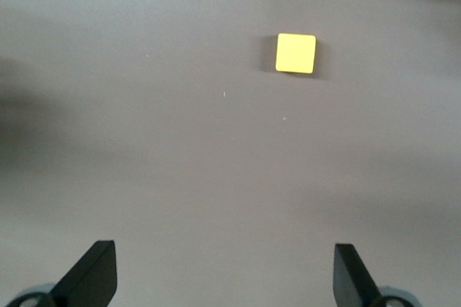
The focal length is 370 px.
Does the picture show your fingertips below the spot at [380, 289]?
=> Nope.
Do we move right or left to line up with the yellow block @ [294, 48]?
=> Right.
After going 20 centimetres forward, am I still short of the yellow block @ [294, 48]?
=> Yep.
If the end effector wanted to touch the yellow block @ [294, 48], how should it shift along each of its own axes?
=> Right: 6.9 centimetres; up: 11.2 centimetres; forward: 34.3 centimetres.
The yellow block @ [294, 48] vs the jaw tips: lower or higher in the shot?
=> Higher.
